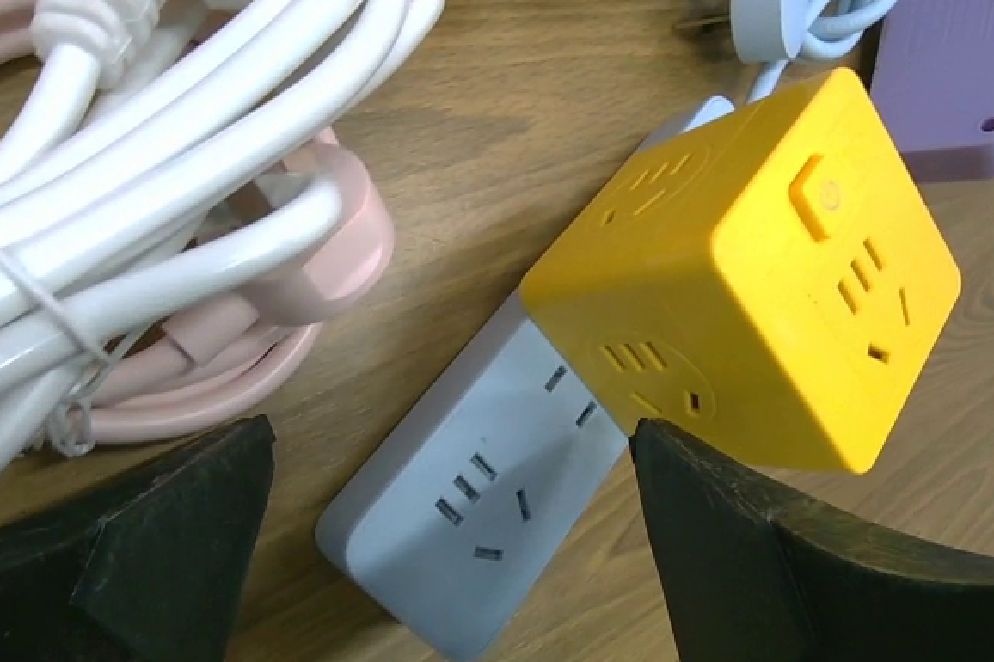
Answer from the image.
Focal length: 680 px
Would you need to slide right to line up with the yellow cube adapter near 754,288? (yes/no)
yes
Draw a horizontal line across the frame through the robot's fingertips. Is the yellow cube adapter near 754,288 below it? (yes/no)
no
